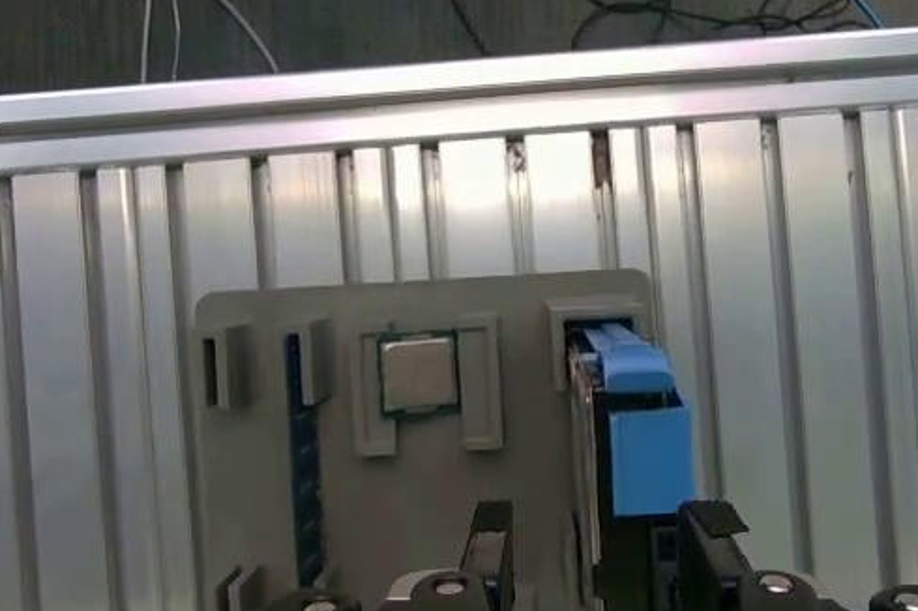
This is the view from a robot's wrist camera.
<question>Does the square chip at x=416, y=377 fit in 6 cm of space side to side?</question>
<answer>yes</answer>
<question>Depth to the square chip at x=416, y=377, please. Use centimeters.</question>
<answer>The square chip at x=416, y=377 sits about 32.7 cm away.</answer>
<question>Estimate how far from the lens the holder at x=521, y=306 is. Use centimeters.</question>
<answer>I'd say 33.8 cm.</answer>
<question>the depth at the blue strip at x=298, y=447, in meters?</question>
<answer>Looks like 0.315 m.</answer>
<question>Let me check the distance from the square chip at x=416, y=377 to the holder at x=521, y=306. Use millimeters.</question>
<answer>56 mm or so.</answer>
